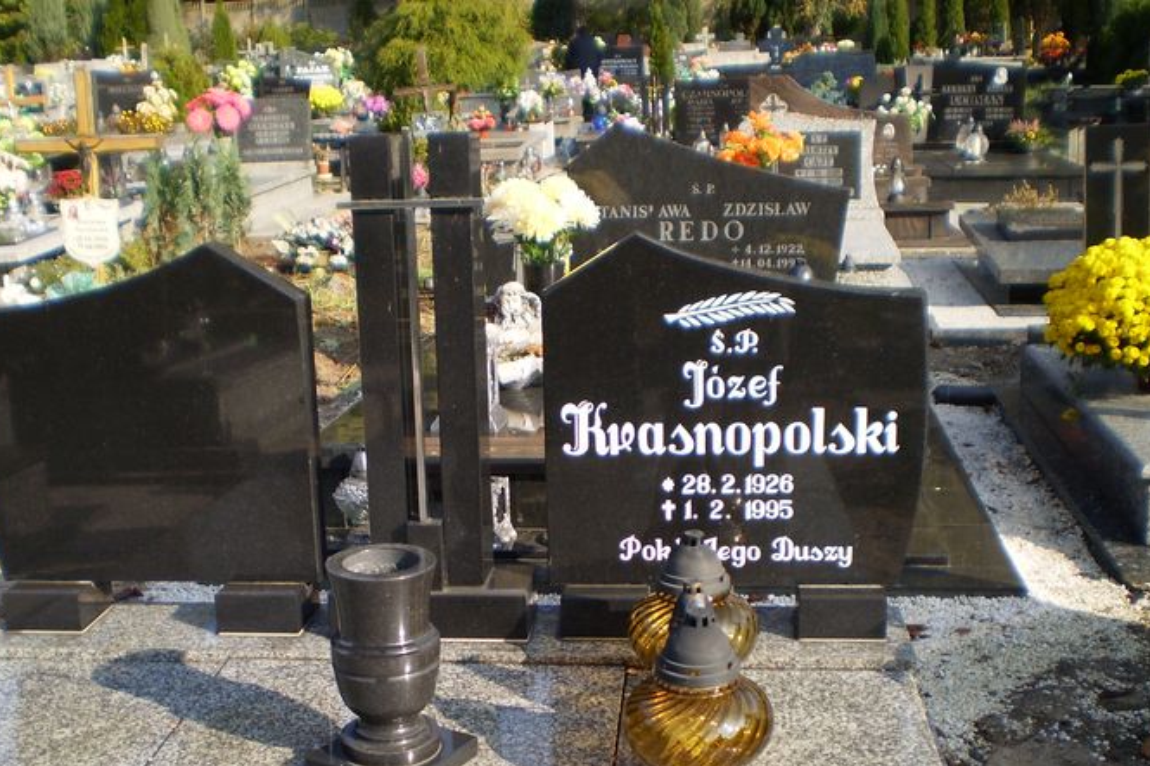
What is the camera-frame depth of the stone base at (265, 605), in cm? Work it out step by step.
Opposite edges: (214, 608), (315, 608)
Actual size across the line of sight ≈ 19.8 cm
Size in the image = 315 − 214 = 101 px
Focal length ≈ 1440 px
Depth = focal length × actual size / size in the image = 1440 × 19.8 / 101 = 282.3 cm
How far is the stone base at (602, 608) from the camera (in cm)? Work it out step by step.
Opposite edges: (561, 593), (647, 593)
Actual size across the line of sight ≈ 16.9 cm
Size in the image = 647 − 561 = 86 px
Depth = focal length × actual size / size in the image = 1440 × 16.9 / 86 = 283.0 cm
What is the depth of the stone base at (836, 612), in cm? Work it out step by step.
Opposite edges: (794, 612), (888, 612)
Actual size across the line of sight ≈ 17.8 cm
Size in the image = 888 − 794 = 94 px
Depth = focal length × actual size / size in the image = 1440 × 17.8 / 94 = 272.7 cm
